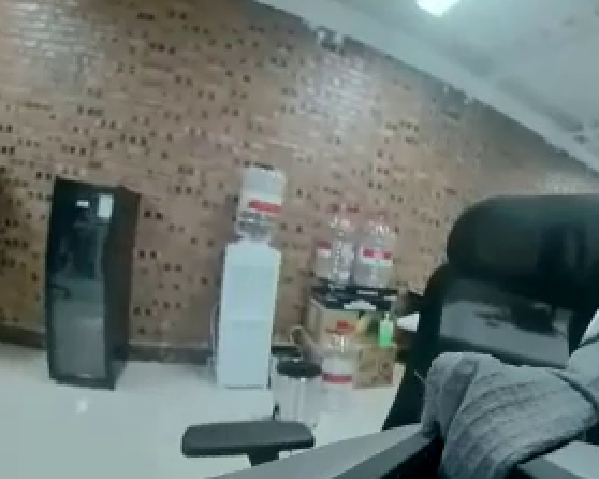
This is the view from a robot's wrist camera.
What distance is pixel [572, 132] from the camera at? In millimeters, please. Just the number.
2698
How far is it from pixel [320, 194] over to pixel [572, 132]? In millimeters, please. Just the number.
3002
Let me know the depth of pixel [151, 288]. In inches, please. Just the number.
85.1
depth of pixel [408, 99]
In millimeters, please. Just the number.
2410
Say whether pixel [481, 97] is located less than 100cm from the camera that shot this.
No.
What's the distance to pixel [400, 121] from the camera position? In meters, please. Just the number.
2.414
